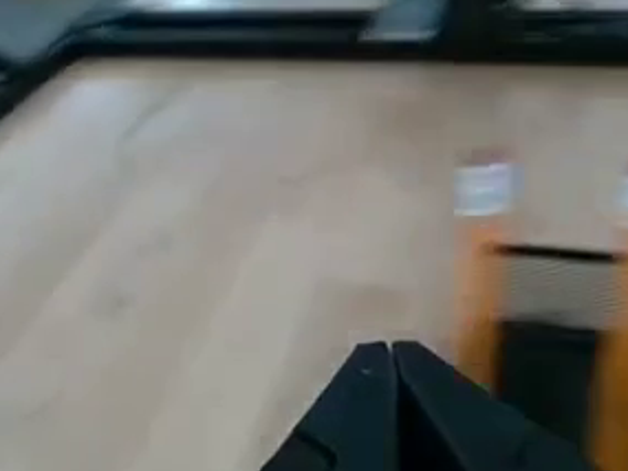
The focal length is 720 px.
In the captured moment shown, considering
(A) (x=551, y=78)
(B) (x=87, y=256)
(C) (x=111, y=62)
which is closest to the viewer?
(B) (x=87, y=256)

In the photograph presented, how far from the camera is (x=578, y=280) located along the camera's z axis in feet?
1.029

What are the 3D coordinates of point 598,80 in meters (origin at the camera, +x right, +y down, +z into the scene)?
(0.214, -0.116, 0.533)

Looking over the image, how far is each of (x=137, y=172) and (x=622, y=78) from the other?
1.188 feet

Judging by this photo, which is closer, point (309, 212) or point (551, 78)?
point (309, 212)

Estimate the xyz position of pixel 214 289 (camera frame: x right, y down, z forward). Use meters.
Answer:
(-0.053, 0.029, 0.384)

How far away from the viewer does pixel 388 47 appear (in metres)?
0.588

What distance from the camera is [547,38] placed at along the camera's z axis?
0.554 meters

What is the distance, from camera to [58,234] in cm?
44.0

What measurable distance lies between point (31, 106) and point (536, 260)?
1.477ft

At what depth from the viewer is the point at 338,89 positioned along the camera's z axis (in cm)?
56.3

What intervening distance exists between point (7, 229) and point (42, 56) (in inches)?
9.81

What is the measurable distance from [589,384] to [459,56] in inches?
13.56

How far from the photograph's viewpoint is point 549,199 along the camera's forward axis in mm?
418

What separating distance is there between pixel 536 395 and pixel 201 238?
212 mm

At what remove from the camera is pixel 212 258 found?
406mm

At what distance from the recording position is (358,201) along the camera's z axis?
1.431 feet

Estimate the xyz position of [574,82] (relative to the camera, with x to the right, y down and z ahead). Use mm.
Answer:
(195, -115, 534)

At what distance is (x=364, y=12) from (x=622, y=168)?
0.976 ft

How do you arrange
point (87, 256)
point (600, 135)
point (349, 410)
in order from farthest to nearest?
point (600, 135)
point (87, 256)
point (349, 410)

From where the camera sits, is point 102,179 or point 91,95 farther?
point 91,95

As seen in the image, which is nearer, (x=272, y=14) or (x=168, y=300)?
(x=168, y=300)

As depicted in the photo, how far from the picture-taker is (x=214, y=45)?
24.95 inches
